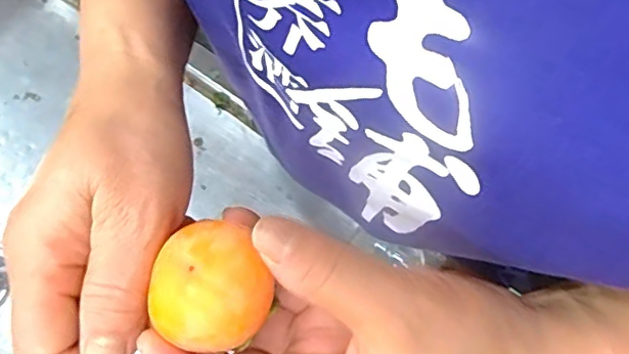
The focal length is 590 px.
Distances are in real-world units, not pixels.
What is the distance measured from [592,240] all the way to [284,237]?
0.322 ft

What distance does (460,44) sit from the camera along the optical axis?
176 millimetres

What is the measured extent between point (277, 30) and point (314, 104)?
3.2cm

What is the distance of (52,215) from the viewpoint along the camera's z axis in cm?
20.6

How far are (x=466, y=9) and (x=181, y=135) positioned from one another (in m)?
0.117

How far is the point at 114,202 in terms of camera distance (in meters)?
0.207

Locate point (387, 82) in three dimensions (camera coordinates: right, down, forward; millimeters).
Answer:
(23, -30, 195)

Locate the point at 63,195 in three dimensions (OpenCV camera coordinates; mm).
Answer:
(-88, 7, 207)

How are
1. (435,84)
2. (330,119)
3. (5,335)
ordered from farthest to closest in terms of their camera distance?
(5,335), (330,119), (435,84)

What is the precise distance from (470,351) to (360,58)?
103 mm

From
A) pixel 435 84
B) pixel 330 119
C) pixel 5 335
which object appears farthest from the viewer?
pixel 5 335

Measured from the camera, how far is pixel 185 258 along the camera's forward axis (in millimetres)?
200

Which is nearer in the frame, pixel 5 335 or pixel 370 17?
pixel 370 17

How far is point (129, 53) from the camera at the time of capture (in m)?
0.236

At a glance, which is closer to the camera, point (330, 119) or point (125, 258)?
point (125, 258)

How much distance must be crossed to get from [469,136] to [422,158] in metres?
0.024

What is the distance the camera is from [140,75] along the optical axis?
0.232m

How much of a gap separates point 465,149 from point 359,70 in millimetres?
44

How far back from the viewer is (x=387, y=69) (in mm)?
193

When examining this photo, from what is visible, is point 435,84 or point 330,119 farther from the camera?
point 330,119

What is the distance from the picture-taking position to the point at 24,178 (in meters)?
0.434

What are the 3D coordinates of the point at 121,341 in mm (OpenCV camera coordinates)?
(-69, 59, 207)

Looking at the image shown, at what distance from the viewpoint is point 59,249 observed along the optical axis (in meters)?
0.205
